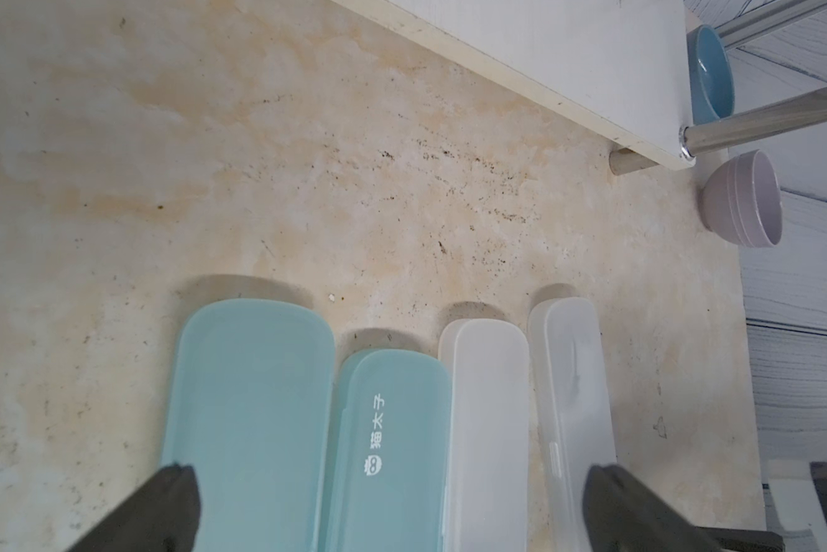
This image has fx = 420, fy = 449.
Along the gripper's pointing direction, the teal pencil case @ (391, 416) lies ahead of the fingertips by 3.9 inches.
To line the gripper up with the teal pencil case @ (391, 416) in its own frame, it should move 0.3 inches to the right and 3.7 inches down.
